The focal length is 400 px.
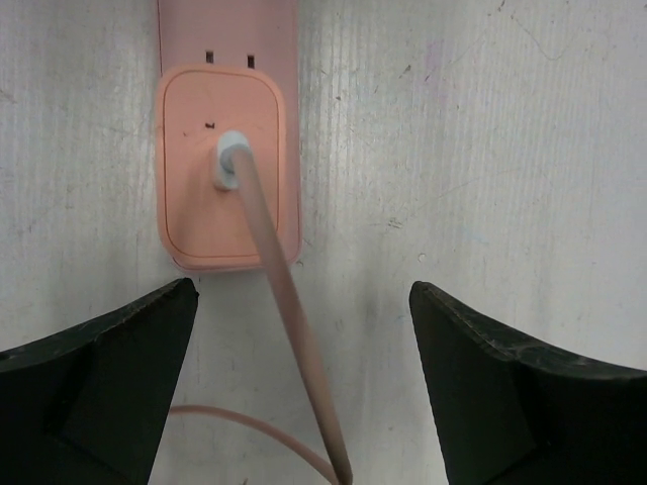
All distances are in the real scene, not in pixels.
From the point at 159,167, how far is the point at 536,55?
0.178m

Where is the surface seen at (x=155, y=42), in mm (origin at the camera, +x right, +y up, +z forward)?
(-59, 74, 144)

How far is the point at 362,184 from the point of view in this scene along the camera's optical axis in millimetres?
168

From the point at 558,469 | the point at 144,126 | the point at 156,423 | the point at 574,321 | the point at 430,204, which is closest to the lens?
the point at 558,469

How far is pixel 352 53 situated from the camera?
0.163m

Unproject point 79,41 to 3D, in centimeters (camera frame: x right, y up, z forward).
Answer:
(-8.3, 7.2, 13.8)

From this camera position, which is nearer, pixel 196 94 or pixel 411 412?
pixel 196 94

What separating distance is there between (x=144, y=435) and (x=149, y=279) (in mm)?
59

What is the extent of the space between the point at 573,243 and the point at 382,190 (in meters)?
0.108

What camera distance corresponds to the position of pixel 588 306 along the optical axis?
20.5 centimetres

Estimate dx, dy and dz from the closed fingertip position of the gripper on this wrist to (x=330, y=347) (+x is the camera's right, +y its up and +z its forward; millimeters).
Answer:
(11, -26, 20)

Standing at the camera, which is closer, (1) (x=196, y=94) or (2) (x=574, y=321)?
(1) (x=196, y=94)

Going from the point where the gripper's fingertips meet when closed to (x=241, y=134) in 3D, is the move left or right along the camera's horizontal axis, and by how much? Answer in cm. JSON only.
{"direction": "left", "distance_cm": 1.8}

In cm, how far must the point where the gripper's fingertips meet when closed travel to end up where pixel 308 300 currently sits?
1.7

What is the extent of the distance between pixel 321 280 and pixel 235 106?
0.078 metres

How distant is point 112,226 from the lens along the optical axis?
145mm

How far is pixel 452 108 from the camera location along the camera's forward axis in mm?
177

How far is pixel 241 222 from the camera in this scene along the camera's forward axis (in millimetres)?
129

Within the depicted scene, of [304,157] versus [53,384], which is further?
[304,157]

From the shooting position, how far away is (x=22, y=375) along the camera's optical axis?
0.065 meters

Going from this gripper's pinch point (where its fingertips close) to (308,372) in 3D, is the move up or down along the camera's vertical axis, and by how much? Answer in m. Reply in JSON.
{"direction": "down", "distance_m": 0.036}

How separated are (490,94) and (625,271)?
4.80 inches

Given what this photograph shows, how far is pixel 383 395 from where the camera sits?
6.99 inches

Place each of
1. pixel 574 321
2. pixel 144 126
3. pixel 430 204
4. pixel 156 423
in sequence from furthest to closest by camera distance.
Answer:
pixel 574 321, pixel 430 204, pixel 144 126, pixel 156 423

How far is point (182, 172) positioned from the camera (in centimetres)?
12.3

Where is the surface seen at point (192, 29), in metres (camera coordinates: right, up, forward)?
(-0.037, 0.066, 0.119)

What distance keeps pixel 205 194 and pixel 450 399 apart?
0.308 feet
